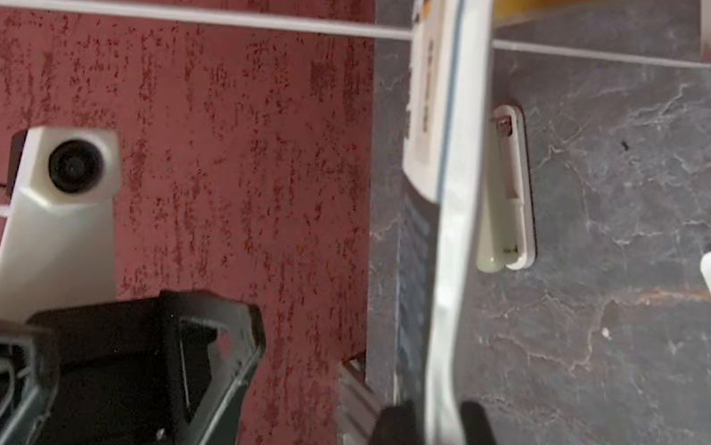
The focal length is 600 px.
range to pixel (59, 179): 26.6 centimetres.
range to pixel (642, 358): 33.4 centimetres.
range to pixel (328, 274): 73.0 centimetres.
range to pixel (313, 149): 69.6 centimetres.
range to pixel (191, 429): 25.5 centimetres.
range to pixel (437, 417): 8.2 centimetres.
